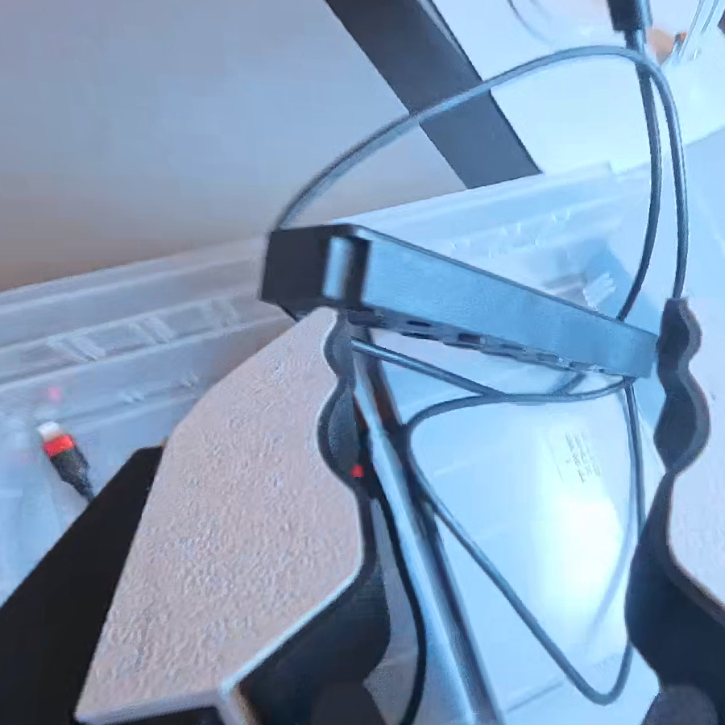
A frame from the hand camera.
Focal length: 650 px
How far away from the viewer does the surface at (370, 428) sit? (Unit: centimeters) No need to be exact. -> 31
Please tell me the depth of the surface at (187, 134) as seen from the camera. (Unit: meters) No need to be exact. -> 0.35
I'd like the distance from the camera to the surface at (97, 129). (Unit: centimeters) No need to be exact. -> 35
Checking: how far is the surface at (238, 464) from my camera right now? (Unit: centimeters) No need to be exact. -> 9
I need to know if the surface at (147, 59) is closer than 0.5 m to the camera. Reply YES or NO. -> YES
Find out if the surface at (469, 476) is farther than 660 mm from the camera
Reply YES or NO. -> NO
